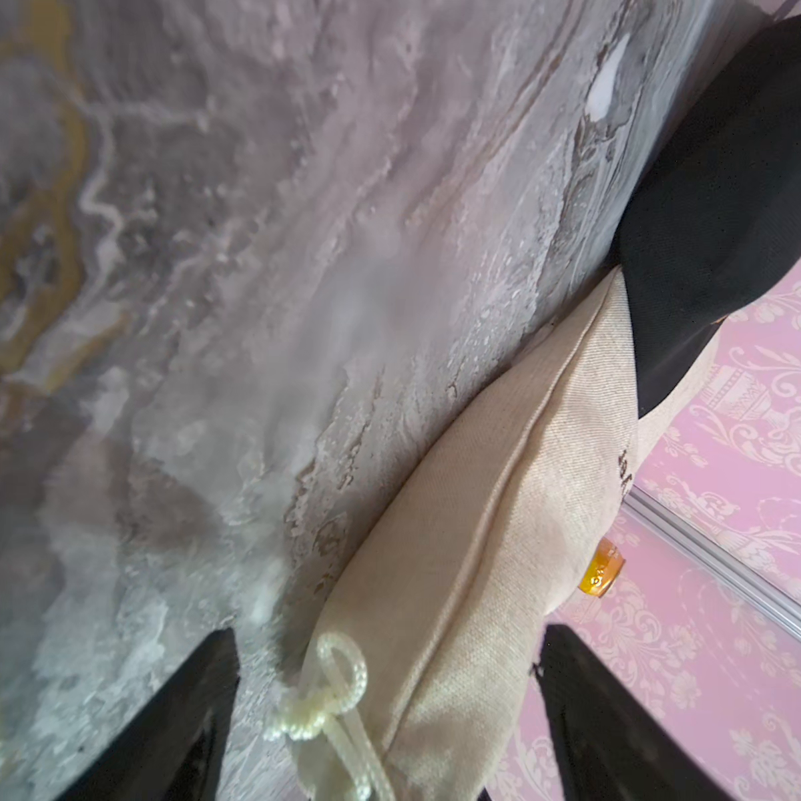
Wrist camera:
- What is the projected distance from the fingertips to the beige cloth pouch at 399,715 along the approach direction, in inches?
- 0.4 inches from the fingertips.
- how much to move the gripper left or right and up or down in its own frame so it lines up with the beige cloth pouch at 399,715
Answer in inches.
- Go 0.1 inches to the right and 1.6 inches down.
